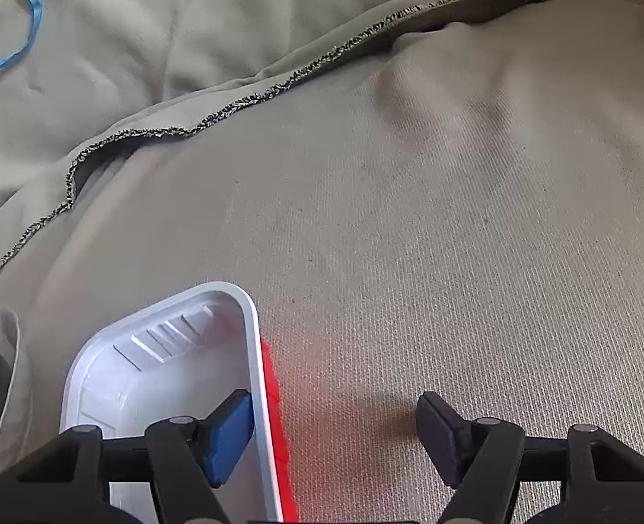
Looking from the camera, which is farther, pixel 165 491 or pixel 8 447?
pixel 8 447

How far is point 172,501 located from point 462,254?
17.1 centimetres

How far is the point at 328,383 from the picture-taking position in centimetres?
18.4

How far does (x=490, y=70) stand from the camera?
0.29 m

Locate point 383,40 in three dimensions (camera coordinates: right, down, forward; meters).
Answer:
(0.055, -0.205, 0.368)

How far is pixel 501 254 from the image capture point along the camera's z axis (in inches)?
7.57

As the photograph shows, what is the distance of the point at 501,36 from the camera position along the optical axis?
0.33 meters

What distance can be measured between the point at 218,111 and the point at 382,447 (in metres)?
0.36

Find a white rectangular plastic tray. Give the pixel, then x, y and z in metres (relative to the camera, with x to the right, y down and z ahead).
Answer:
(162, 370), at (-0.074, 0.049, 0.190)

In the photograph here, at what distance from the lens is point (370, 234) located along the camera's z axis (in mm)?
230

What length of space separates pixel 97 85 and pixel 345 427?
0.48 metres

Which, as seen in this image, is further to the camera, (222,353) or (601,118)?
(601,118)

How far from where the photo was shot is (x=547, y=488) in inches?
4.36

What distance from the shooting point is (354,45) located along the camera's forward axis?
36.2cm

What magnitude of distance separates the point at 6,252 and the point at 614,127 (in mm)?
623

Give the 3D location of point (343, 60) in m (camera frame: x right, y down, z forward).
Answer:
(0.019, -0.187, 0.379)

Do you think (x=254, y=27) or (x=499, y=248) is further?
(x=254, y=27)

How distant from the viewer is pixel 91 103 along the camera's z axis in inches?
18.16
